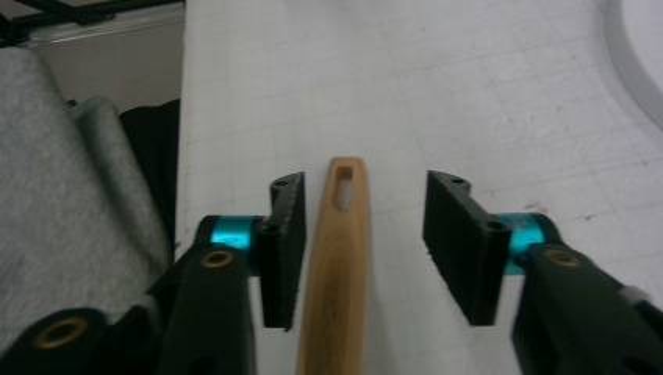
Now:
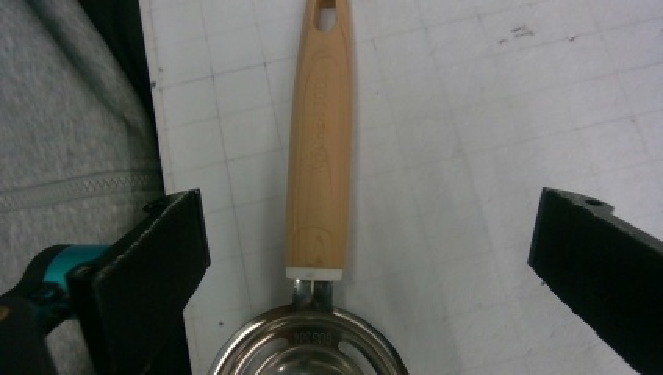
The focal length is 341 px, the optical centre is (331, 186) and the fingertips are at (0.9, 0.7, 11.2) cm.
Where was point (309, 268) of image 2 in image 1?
out of view
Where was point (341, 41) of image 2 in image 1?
[357, 218]
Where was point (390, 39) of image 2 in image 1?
[405, 211]
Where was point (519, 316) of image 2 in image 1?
out of view
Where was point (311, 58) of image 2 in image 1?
[326, 240]
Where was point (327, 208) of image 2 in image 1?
out of view
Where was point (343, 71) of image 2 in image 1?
[357, 250]
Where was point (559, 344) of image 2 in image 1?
out of view
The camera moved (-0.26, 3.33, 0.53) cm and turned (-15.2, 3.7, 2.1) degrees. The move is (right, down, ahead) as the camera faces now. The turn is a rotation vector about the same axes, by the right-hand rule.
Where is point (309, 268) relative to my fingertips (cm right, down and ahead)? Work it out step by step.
Same point in image 1: out of view, so can't triangulate
Estimated depth ≈ 11.9 cm
Right of the camera = (x - centre x) · depth / focal length = (309 - 331) · 11.9 / 341 = -0.8 cm
Down from the camera = (y - centre y) · depth / focal length = (268 - 186) · 11.9 / 341 = 2.9 cm
From the fingertips = (right, down, depth) - fingertips = (-0.8, 2.9, 11.9) - (0.9, 0.7, 11.2) = (-1.7, 2.2, 0.7) cm
Between the fingers? no
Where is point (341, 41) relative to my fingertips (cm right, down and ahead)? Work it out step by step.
Same point in image 1: (357, 218)
Lens distortion: small
Corrected for the turn = (357, 218) rotated by (15.2, -3.7, -2.1) degrees = (334, 126)
Disparity in y = 126 - 41 = 85 px
Pixels from centre = 126 - 186 = -60 px
Depth = (focal length · move down - pixels from centre · move ahead) / disparity = (341 · 3.33 - (-60) · 0.53) / 85 = (1135.53 - (-31.8)) / 85 = 1167.33 / 85 = 13.7 cm
Right of the camera = (x - centre x) · depth / focal length = (341 - 331) · 13.7 / 341 = 0.4 cm
Down from the camera = (y - centre y) · depth / focal length = (41 - 186) · 13.7 / 341 = -5.8 cm
From the fingertips = (right, down, depth) - fingertips = (0.4, -5.8, 13.7) - (0.9, 0.7, 11.2) = (-0.5, -6.5, 2.5) cm
Between the fingers? no
